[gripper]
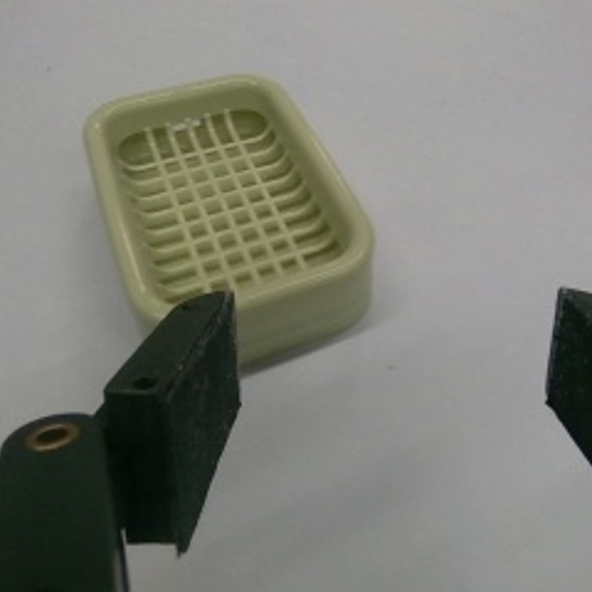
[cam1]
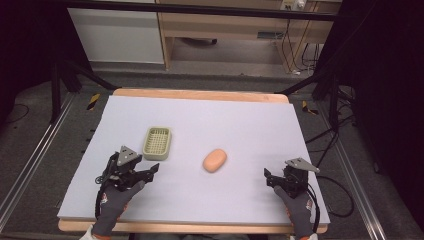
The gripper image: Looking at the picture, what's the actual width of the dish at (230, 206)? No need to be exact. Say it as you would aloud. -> Eight centimetres.
